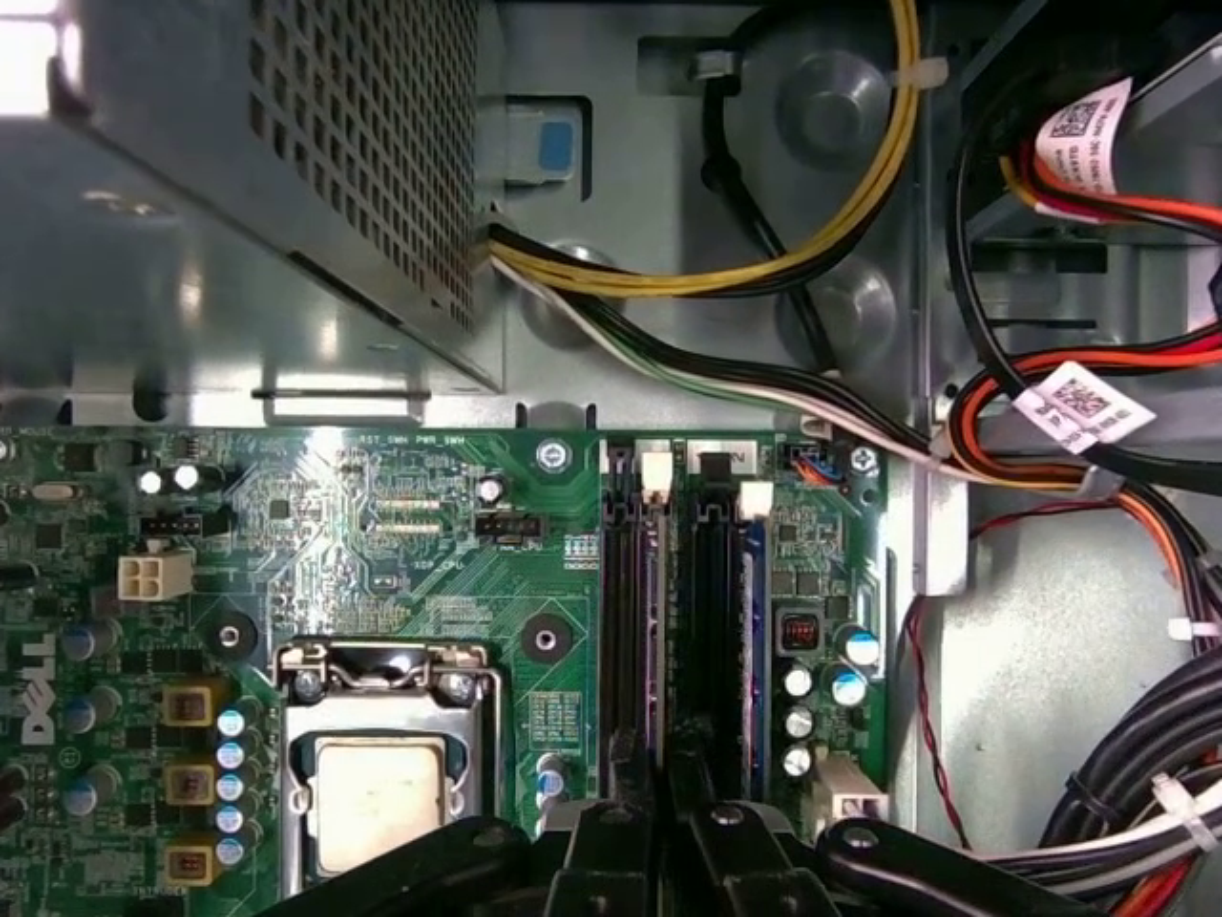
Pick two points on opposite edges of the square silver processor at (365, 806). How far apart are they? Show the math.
True span ~ 3.0 cm
Edges: (314, 806), (443, 806)
Span in pixels = 443 - 314 = 129 px
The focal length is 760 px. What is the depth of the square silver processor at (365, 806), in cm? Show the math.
Depth = focal length * true span / span in pixels = 760 * 3.0 / 129 = 17.7 cm
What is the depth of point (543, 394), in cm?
18.7
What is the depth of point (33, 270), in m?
0.07
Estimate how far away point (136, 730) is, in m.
0.18
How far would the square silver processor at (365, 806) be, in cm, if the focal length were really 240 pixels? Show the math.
Depth = focal length * true span / span in pixels = 240 * 3.0 / 129 = 5.6 cm
